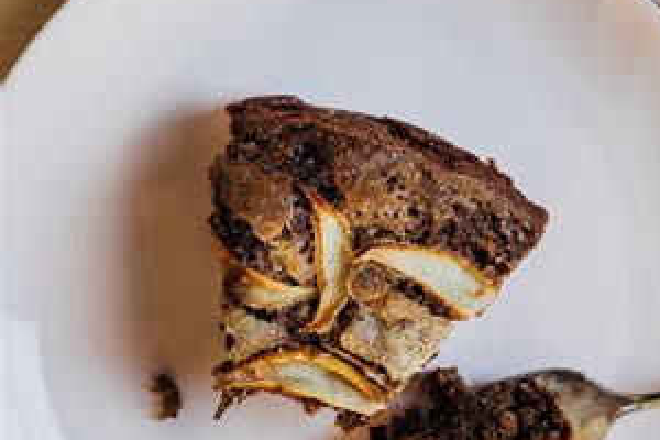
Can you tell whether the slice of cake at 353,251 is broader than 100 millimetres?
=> no
